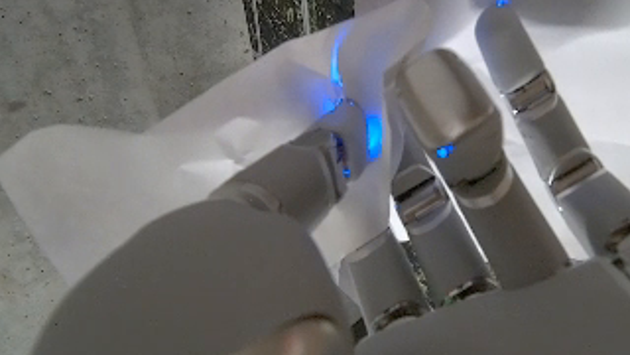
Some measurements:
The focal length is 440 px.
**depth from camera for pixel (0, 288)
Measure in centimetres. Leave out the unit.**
88.6

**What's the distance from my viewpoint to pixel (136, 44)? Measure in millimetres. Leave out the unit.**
856

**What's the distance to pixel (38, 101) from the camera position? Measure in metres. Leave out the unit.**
0.807

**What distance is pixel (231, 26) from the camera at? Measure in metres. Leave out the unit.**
0.932

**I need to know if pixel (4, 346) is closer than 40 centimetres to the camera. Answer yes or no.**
No

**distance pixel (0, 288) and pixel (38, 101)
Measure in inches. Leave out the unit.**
12.2

